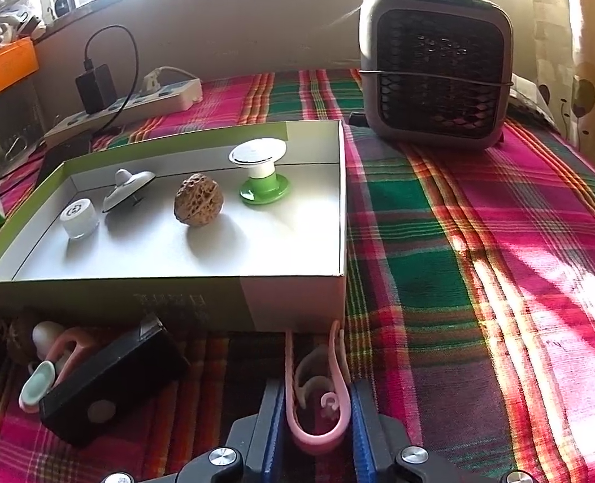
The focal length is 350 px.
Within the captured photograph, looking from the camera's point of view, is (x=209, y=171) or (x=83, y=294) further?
(x=209, y=171)

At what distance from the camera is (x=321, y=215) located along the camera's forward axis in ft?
0.667

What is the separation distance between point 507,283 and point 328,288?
0.330 feet

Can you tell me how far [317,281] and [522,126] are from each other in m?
0.354

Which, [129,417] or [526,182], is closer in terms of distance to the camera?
[129,417]

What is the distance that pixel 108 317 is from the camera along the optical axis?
5.90 inches

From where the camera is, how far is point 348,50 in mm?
507

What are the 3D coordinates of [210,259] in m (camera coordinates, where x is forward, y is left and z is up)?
(0.184, 0.047, -0.009)

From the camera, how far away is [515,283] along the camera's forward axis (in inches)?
6.04

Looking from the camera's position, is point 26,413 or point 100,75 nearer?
point 26,413

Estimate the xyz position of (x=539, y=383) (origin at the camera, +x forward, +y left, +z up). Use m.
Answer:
(0.111, -0.102, -0.055)

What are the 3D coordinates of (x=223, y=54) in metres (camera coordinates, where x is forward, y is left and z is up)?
(0.515, 0.124, 0.318)

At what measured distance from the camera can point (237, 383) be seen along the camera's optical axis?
12.9cm

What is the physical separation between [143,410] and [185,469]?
0.070 metres

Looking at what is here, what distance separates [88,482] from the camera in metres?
0.096

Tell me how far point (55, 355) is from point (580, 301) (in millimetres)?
264

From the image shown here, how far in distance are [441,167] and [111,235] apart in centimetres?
24.0

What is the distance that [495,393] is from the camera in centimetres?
11.2

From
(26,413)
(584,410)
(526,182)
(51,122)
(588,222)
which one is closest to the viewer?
(584,410)

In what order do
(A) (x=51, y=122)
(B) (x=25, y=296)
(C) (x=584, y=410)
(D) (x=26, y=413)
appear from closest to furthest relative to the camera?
(C) (x=584, y=410), (D) (x=26, y=413), (B) (x=25, y=296), (A) (x=51, y=122)

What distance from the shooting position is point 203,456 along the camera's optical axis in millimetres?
71

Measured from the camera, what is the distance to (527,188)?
222 millimetres

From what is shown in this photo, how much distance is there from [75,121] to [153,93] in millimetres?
130
